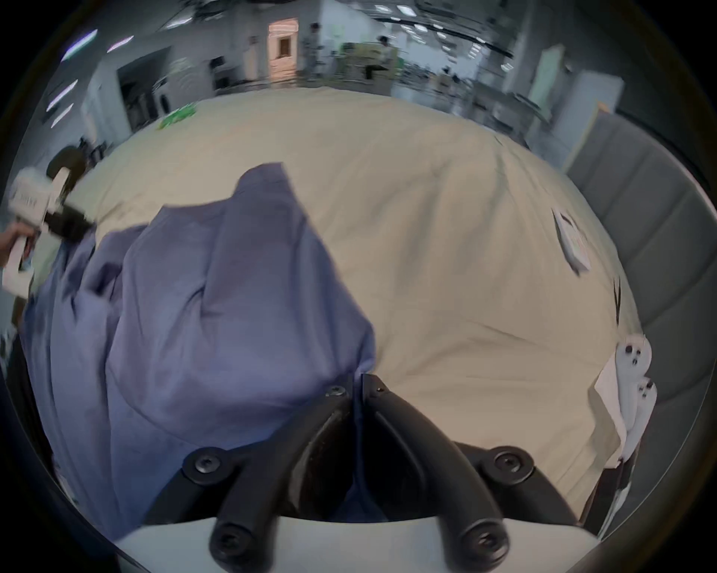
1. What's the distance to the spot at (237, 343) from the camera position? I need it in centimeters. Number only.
10.5
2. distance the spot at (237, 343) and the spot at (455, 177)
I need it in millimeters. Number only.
290
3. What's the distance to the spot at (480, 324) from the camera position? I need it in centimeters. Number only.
13.3
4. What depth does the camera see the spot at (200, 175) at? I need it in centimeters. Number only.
19.5
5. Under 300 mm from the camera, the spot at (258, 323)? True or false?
true
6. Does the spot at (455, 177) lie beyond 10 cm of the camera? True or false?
true
